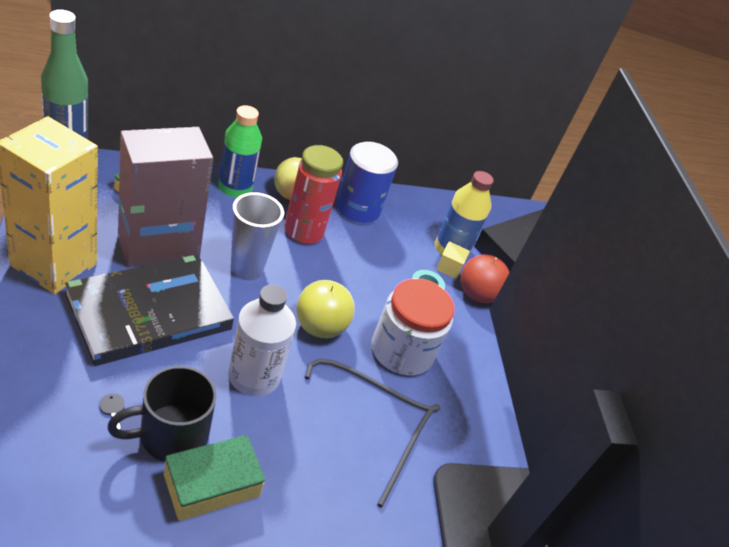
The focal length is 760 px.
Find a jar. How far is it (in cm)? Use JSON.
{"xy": [314, 194], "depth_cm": 106.3}
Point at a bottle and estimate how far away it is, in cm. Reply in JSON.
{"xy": [240, 154], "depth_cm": 111.4}
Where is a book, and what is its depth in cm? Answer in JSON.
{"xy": [146, 308], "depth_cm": 95.0}
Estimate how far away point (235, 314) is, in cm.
100.9
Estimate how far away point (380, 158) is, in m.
1.147
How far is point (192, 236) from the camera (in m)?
1.026
